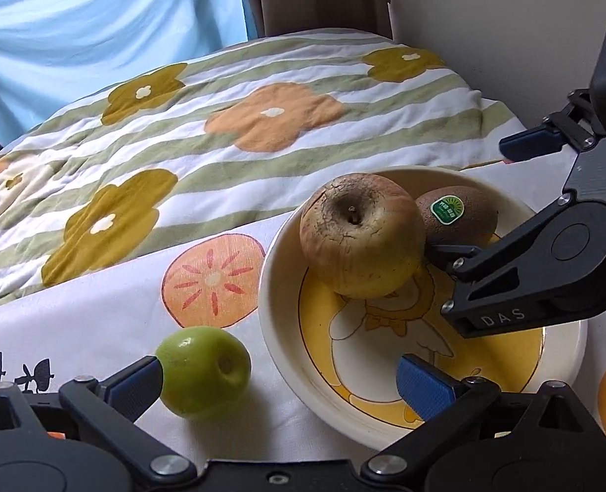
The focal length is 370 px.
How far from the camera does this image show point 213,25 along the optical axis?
1254 millimetres

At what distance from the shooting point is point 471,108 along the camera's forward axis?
2.161 feet

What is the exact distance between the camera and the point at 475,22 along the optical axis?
0.815 metres

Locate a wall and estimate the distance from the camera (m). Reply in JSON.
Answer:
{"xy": [508, 7], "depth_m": 0.675}

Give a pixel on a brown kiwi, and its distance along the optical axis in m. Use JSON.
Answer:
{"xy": [458, 220], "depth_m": 0.217}

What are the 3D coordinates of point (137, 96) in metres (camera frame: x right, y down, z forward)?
(-0.470, -0.447, 0.934)

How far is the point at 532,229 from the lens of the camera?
135mm

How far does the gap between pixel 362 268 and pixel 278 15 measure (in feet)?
4.296

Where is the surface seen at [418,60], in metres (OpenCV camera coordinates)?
(0.305, -0.488, 0.842)

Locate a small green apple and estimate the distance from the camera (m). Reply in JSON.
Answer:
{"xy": [206, 373], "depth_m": 0.169}

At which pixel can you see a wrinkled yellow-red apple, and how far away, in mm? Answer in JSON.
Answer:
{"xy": [360, 234], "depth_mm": 188}

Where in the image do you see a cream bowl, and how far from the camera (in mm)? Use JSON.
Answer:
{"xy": [281, 328], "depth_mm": 197}

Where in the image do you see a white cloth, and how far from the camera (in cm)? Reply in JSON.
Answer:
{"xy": [38, 318], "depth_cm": 25.4}

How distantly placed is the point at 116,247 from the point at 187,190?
0.505ft

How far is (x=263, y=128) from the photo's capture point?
717 mm

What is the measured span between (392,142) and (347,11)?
908 millimetres

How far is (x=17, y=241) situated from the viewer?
629 mm

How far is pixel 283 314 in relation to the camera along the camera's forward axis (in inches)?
8.24

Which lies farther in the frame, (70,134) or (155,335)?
(70,134)

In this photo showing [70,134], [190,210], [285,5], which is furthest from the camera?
[285,5]

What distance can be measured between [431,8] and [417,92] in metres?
0.511

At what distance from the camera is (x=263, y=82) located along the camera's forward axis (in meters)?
0.858

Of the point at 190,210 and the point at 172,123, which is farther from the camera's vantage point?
the point at 172,123
